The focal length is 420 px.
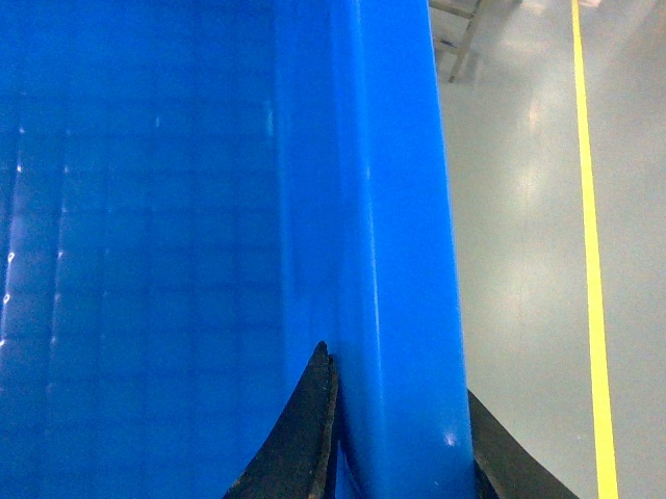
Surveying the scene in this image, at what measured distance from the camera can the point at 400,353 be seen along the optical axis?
0.223ft

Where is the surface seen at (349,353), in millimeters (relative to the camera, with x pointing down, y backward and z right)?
(18, -77, 1)

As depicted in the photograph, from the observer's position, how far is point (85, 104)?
8.78 inches

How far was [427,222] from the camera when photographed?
7.2 centimetres

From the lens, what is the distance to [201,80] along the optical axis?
0.761 ft

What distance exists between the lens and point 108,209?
0.214m

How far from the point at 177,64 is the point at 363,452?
0.773ft

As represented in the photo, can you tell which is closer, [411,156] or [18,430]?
[411,156]

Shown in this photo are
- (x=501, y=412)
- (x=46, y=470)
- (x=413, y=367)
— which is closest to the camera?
(x=413, y=367)

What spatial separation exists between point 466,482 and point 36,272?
225 millimetres

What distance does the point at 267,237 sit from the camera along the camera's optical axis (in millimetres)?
222

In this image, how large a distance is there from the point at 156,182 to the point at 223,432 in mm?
132

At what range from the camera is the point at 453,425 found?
6.5cm

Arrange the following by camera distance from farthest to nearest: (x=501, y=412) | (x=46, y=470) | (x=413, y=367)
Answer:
(x=501, y=412), (x=46, y=470), (x=413, y=367)

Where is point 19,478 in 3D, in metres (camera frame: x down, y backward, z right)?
(0.101, -0.190, -0.147)

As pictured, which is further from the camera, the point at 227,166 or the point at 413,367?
the point at 227,166

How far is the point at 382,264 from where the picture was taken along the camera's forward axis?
0.229ft

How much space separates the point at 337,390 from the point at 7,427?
0.202 m

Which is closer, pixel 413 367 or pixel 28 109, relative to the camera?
pixel 413 367

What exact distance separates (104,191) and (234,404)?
0.129 meters

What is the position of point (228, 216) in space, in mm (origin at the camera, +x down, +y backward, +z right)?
(-22, -219, -59)

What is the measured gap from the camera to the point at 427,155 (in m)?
0.074
